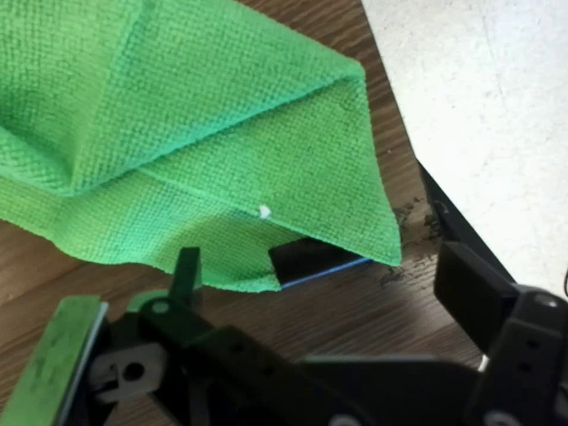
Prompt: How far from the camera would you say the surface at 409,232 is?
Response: 21.4 centimetres

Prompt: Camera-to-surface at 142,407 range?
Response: 22.6 centimetres

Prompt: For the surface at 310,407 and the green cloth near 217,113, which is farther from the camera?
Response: the green cloth near 217,113

